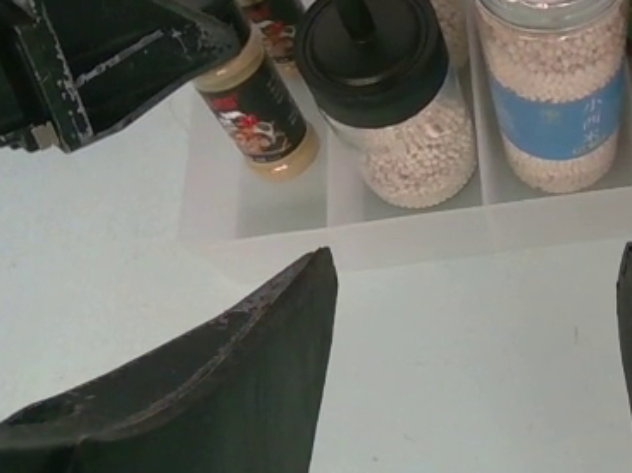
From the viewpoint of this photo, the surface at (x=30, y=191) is 48.2cm away.
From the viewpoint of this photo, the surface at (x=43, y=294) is 45.0cm away.
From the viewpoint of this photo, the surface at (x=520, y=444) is 33.1cm away.
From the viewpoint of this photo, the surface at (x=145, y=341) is 41.7cm away.
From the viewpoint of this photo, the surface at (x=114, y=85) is 29.6cm away.
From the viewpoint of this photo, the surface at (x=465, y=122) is 34.7cm away.
